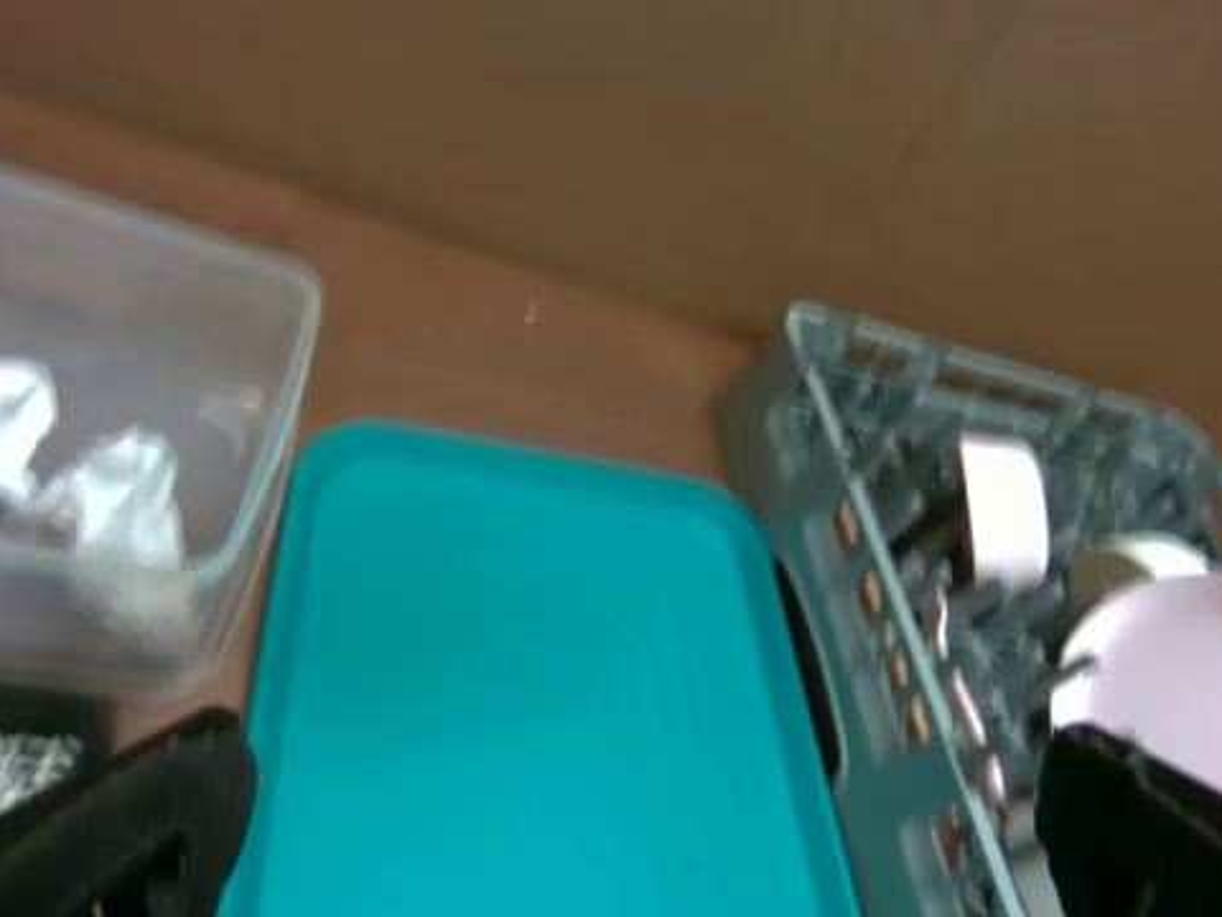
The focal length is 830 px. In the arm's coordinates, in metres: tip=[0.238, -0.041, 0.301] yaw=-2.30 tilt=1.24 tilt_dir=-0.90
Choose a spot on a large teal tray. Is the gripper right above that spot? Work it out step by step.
Large teal tray: at (530, 724)
Spot straight below the gripper: below the image
Error right in the image ≈ 0.086 m
Error up in the image ≈ 0.151 m
Image right, in the arm's axes = (cos(yaw), sin(yaw)) = (cos(-2.30), sin(-2.30)) = (-0.666, -0.746)
Image up, in the arm's axes = (-sin(yaw), cos(yaw)) = (0.746, -0.666)
Move = error right × image right + error up × image up = 0.086 × (-0.666, -0.746) + 0.151 × (0.746, -0.666) = (0.055, -0.165) m
Goal = tip + move = (0.238, -0.041) + (0.055, -0.165) = (0.293, -0.206) m
Length of the move = √(0.055² + (-0.165)²) = 0.174 m
Lined up (within 0.02 m)? 0.174 ≥ 0.02, so no
